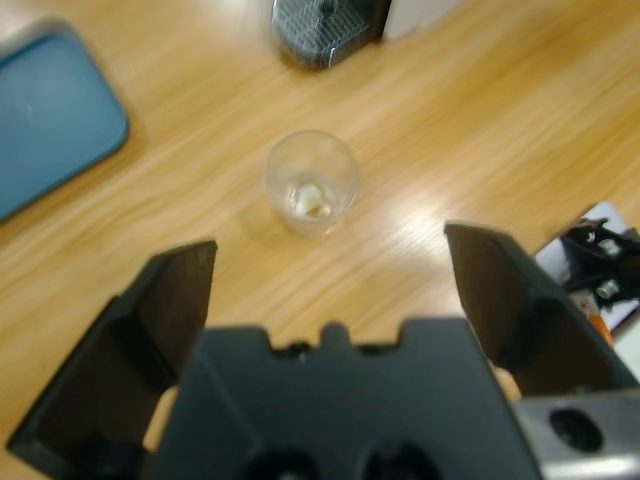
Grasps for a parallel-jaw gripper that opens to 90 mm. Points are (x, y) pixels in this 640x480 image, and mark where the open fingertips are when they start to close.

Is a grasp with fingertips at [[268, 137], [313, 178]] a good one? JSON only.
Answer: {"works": true}

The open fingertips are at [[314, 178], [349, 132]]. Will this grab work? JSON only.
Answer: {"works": true}

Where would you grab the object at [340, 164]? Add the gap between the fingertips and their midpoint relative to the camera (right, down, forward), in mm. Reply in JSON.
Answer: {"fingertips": [[316, 177], [320, 128]], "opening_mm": 43, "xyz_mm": [-7, -89, 247]}

